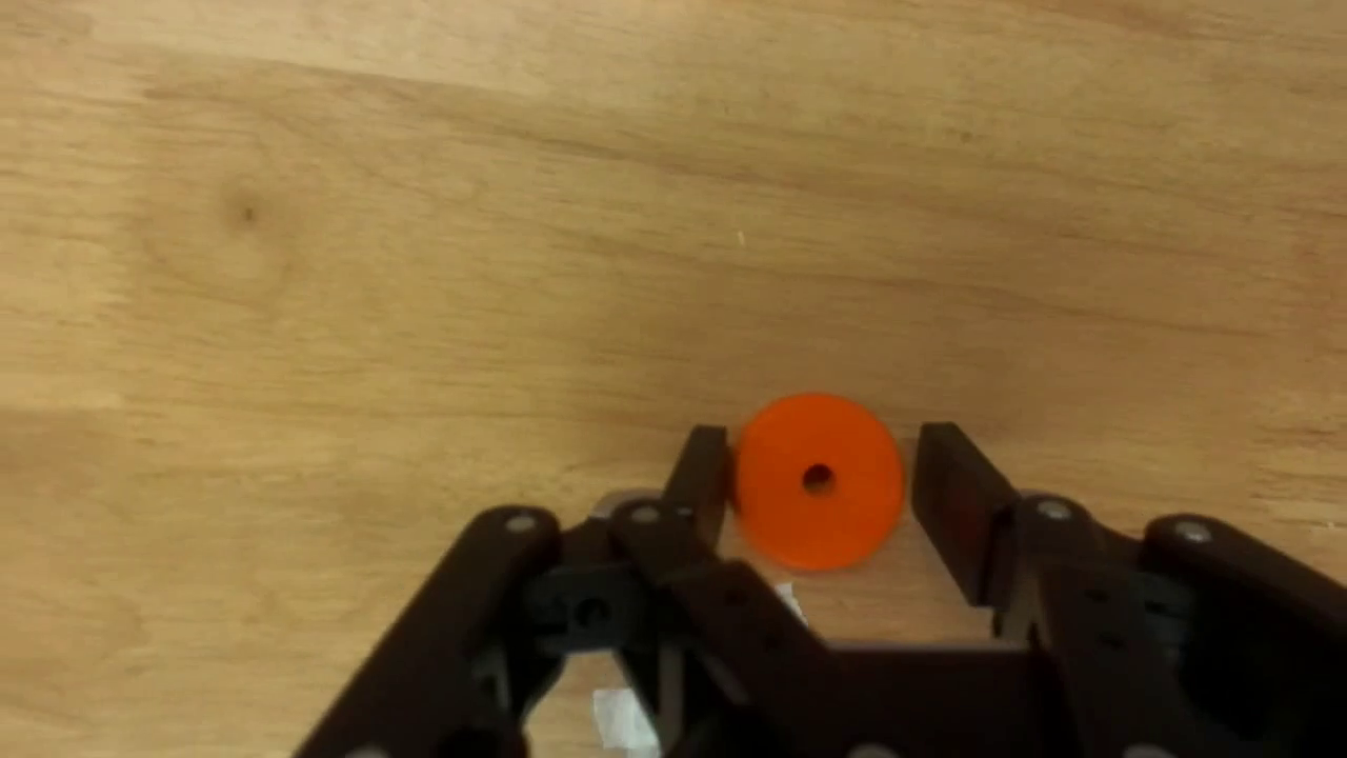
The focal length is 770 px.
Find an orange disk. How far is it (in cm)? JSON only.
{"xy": [816, 459], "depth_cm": 16.4}
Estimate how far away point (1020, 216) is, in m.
0.17
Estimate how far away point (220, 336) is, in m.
0.16
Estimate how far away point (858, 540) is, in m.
0.16
